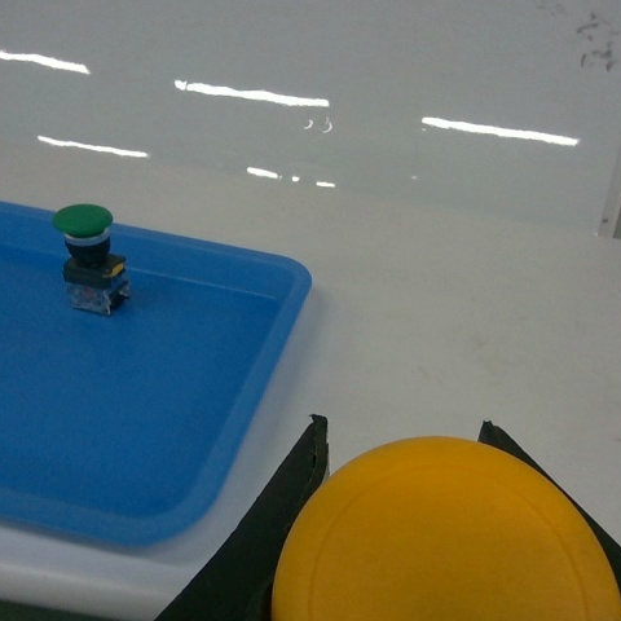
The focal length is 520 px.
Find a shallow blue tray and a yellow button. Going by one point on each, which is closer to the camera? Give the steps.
Shallow blue tray: at (92, 426), depth ≈ 31.3 cm
Yellow button: at (434, 529), depth ≈ 6.3 cm
Depths: 6.3 < 31.3
Closer to the camera: yellow button
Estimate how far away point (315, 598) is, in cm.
6.0
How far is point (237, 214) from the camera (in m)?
0.557
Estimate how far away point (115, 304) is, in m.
0.394
